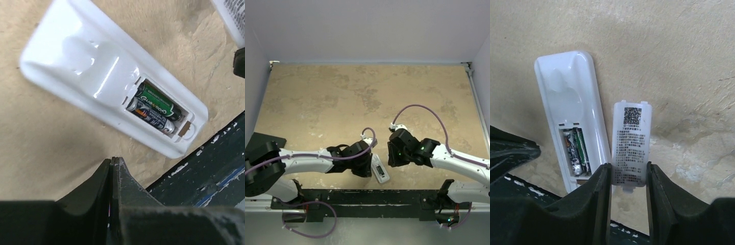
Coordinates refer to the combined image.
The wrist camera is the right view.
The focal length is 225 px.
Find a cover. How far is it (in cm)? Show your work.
Position in the image: (630, 144)
Opposite edges: (627, 187), (633, 103)
Size in the image = sqrt((633 - 627)^2 + (187 - 103)^2) = 84 px
Real size ≈ 5.6 cm
Distance from the camera = focal length * real size / size in the image = 225 * 5.6 / 84 = 15.0 cm
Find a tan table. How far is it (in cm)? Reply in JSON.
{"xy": [730, 59], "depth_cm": 15.9}
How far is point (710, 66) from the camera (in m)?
0.164
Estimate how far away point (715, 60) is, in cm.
16.2
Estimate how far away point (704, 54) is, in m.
0.162
